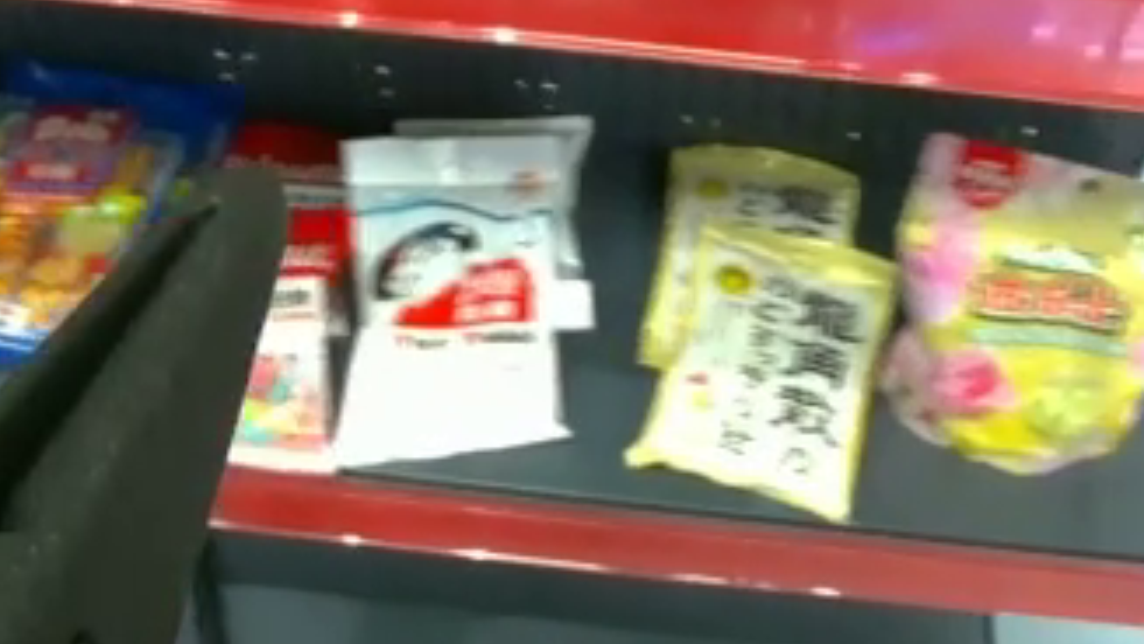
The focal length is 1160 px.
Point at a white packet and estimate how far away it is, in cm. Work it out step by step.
Position in the image: (453, 358)
Edges: (451, 138), (451, 453)
Size in the image = 453 − 138 = 315 px
True size ≈ 21.3 cm
Depth = focal length × true size ÷ size in the image = 1160 × 21.3 ÷ 315 = 78.4 cm
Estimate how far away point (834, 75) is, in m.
0.380
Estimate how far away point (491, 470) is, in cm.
70.2
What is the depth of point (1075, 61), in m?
0.376
